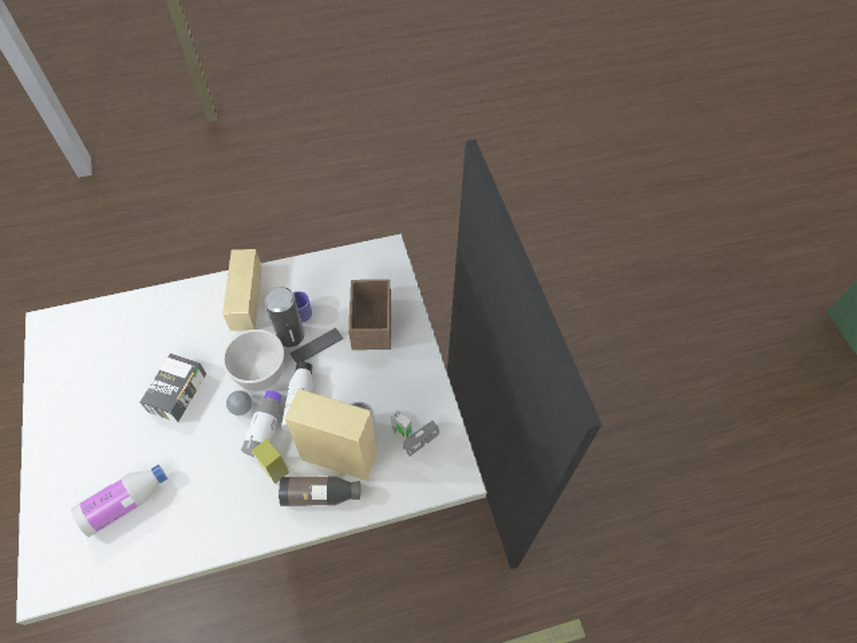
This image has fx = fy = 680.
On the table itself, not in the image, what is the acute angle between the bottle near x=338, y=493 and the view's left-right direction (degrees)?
roughly 1°
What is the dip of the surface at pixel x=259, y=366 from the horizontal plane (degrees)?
roughly 0°
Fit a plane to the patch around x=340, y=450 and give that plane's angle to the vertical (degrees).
roughly 0°
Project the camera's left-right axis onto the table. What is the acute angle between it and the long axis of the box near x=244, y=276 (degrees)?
roughly 88°
